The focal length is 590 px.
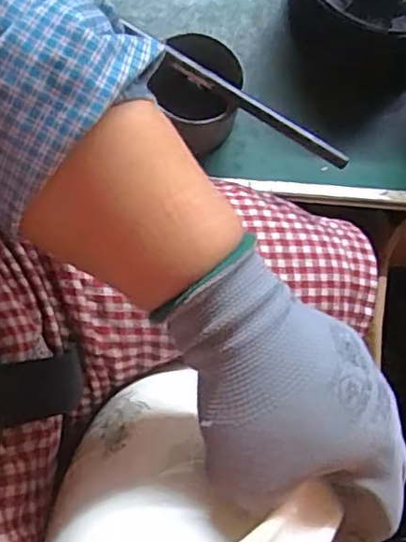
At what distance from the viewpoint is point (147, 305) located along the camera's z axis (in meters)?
0.250

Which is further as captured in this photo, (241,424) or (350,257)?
(350,257)

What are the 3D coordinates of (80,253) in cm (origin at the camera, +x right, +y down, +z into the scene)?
(-5.3, -0.8, 25.4)

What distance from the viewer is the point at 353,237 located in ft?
1.445

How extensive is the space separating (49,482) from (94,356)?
7.3 centimetres

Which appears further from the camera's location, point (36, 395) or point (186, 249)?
point (36, 395)

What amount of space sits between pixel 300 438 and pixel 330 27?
362mm

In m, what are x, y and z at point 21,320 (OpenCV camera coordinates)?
(-0.101, 0.027, 0.330)

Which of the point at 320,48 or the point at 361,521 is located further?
the point at 320,48

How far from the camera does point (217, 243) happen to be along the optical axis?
24.1cm

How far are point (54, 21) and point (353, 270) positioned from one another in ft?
0.913

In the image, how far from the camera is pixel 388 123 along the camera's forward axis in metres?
0.474

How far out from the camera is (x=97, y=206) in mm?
239

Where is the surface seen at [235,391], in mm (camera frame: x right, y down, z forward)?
(13, 47, 242)

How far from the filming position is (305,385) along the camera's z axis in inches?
9.63

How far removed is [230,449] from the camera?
24.3 centimetres

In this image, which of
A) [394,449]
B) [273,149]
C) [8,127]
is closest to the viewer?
[8,127]

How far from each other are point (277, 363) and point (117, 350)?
6.03 inches

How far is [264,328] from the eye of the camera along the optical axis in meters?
0.244

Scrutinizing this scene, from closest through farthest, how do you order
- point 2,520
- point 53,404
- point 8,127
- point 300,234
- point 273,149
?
point 8,127
point 2,520
point 53,404
point 300,234
point 273,149

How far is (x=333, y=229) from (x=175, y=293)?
0.228 m

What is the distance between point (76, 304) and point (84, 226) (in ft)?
0.393

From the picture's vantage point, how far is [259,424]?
239 millimetres
